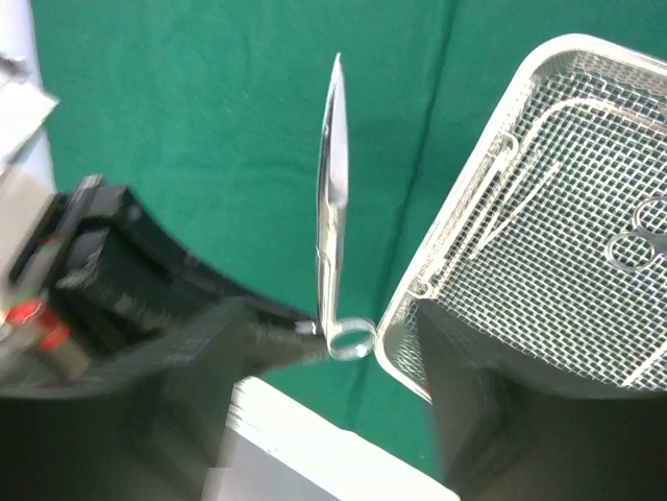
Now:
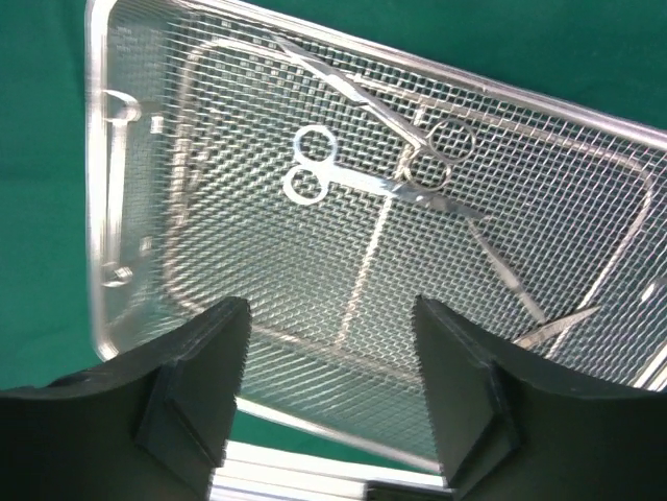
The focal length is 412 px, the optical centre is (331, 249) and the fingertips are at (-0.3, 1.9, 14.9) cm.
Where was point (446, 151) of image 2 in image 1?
out of view
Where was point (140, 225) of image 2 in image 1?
[445, 249]
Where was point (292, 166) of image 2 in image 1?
[620, 230]
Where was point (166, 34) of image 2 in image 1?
[539, 88]
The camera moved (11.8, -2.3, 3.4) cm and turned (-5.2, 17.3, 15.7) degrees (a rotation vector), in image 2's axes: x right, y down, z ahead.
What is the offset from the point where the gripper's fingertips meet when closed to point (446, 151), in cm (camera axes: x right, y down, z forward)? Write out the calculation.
Same point in image 1: out of view, so can't triangulate
Estimated depth ≈ 25.8 cm
Right of the camera = (x − centre x) × depth / focal length = (446 − 331) × 25.8 / 412 = 7.2 cm
Down from the camera = (y − centre y) × depth / focal length = (151 − 249) × 25.8 / 412 = -6.1 cm
Offset = (right, down, depth) − fingertips = (7.2, -6.1, 25.8) − (-0.3, 1.9, 14.9) = (7.5, -8.0, 10.9) cm
Would the fingertips close on that exact spot? no
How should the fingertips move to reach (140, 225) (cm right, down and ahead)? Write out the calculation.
Same point in image 1: (445, 249)
Lens distortion: small
Corrected for the turn = (445, 249) rotated by (5.2, -17.3, -15.7) degrees = (310, 199)
Parallax in x = 310 − 140 = 170 px
Pixels from centre = 310 − 331 = -21 px
Depth = (focal length × move right − pixels from centre × move ahead) / parallax = (412 × 11.8 − (-21) × 3.4) / 170 = (4861.6 − (-71.4)) / 170 = 4933 / 170 = 29.0 cm
Right of the camera ≈ -13.6 cm
Down from the camera ≈ -1.6 cm
Offset = (right, down, depth) − fingertips = (-13.6, -1.6, 29.0) − (-0.3, 1.9, 14.9) = (-13.3, -3.5, 14.1) cm
Would the fingertips close on that exact spot? no
